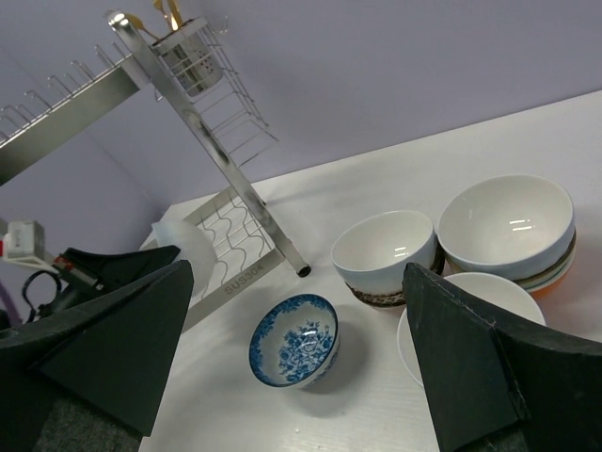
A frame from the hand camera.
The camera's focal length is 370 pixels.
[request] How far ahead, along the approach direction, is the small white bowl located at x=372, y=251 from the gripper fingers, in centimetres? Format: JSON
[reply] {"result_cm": 18.2}
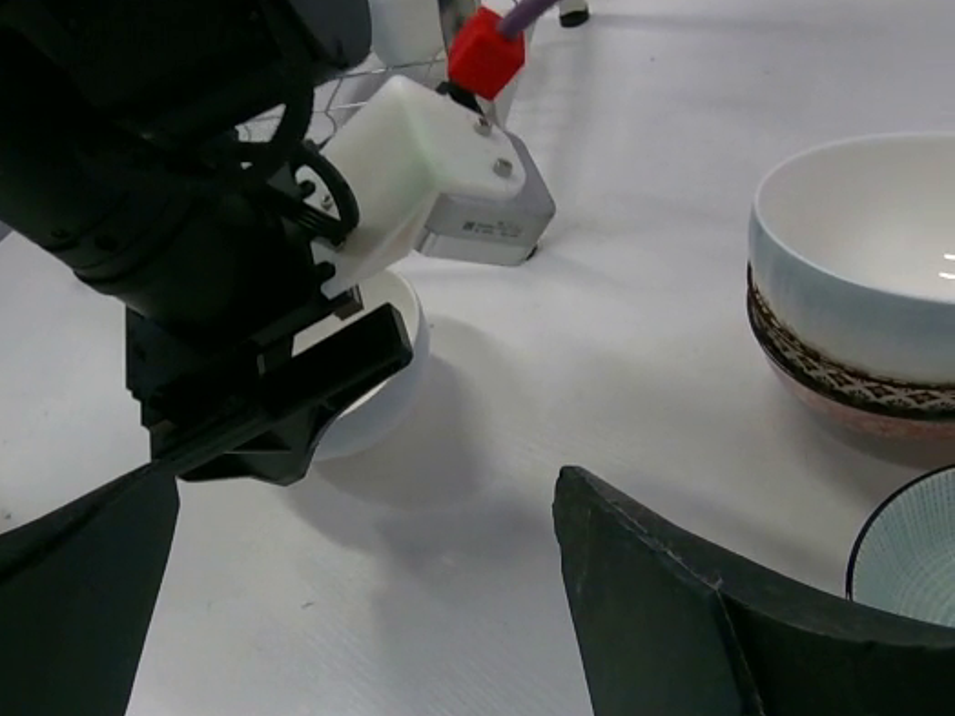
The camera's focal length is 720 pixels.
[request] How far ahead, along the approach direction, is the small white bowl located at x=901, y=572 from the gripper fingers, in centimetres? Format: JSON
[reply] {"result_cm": 2.8}
